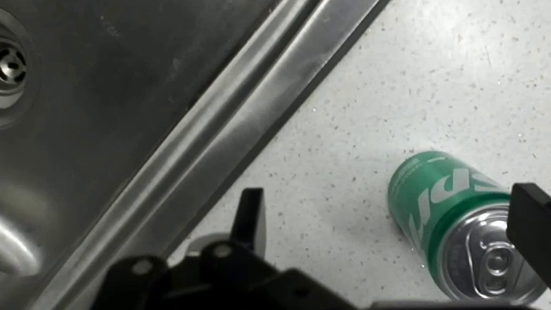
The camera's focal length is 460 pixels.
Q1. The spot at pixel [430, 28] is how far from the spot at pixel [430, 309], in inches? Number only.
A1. 9.2

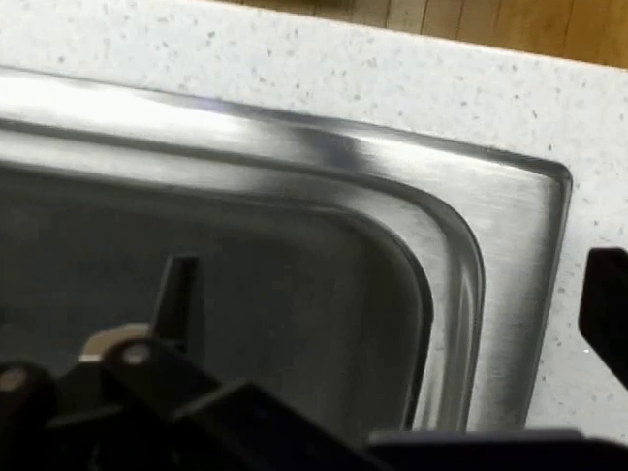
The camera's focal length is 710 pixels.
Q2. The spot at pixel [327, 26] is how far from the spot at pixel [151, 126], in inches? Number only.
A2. 3.3

